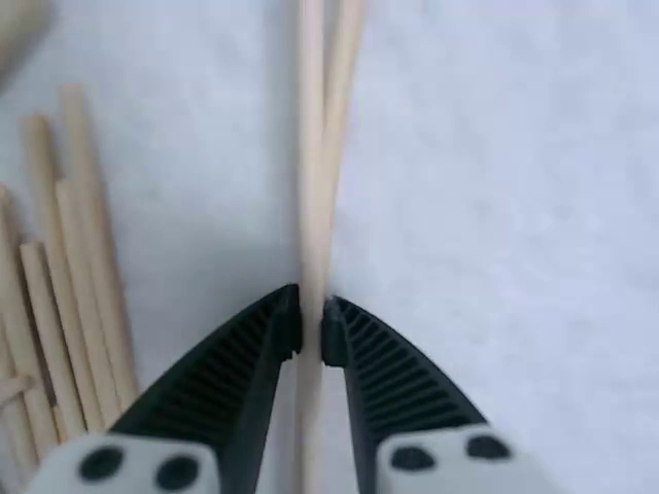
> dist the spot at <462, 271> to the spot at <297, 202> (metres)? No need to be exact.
0.05 m
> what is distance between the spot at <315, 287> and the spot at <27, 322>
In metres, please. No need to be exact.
0.09 m
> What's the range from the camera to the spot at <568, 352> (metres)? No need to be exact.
0.13 m
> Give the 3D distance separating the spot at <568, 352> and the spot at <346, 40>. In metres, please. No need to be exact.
0.10 m
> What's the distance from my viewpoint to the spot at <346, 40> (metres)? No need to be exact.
0.11 m
